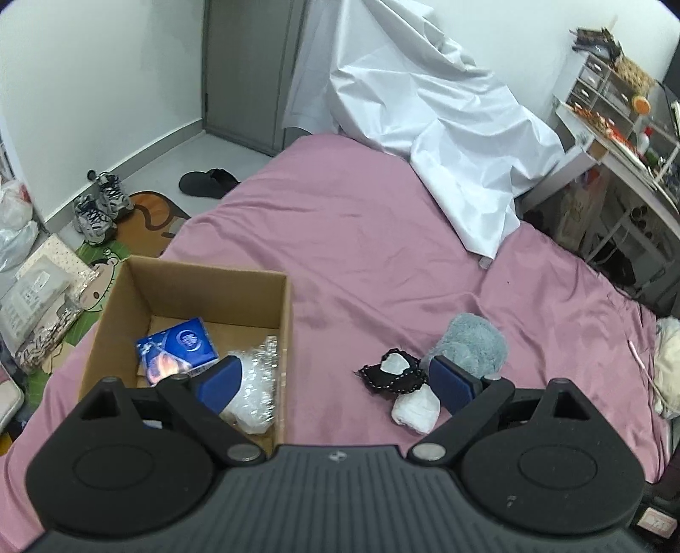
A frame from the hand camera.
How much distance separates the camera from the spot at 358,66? About 53.6 cm.
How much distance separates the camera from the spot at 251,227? About 40.3 cm.
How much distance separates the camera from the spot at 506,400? About 7.5 cm.
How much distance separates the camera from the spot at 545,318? About 38.7 cm.
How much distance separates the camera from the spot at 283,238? About 40.5 cm.
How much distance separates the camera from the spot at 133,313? About 25.4 cm.
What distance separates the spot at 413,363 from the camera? About 30.1 cm.
